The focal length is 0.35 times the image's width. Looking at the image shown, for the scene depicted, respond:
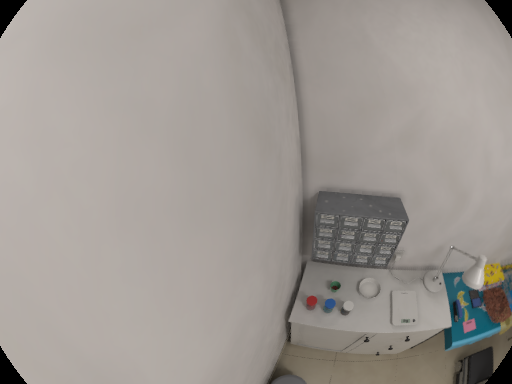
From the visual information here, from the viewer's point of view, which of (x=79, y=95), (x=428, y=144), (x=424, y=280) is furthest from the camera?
(x=424, y=280)

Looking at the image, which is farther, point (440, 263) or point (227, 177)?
point (440, 263)

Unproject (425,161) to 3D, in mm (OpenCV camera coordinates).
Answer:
(705, -127, 506)

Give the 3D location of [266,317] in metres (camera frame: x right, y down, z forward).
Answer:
(0.036, 0.429, 0.512)

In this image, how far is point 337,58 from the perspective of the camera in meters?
0.48

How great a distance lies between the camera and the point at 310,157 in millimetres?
734

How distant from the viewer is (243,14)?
8.97 inches

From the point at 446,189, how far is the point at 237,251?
3.081 ft

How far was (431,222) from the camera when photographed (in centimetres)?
59.9

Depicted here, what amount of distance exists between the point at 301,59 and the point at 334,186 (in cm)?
55.2

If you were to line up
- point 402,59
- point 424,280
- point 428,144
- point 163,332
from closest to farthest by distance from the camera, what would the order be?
point 163,332 → point 402,59 → point 428,144 → point 424,280

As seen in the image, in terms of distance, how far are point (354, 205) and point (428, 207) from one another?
1.423ft

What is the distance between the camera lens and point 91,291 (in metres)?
0.08

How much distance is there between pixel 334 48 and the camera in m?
0.46

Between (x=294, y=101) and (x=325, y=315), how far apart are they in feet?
3.28

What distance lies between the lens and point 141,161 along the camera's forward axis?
0.13 m

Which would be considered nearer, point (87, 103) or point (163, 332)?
point (87, 103)

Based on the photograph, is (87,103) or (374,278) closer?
(87,103)

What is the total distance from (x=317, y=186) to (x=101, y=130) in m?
0.80

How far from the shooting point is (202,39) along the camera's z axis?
0.16 metres

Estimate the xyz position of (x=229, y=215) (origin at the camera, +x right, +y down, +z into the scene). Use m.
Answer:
(-0.040, 0.035, 0.267)

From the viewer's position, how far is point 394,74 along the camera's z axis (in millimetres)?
411

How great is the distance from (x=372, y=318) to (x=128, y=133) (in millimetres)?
1112
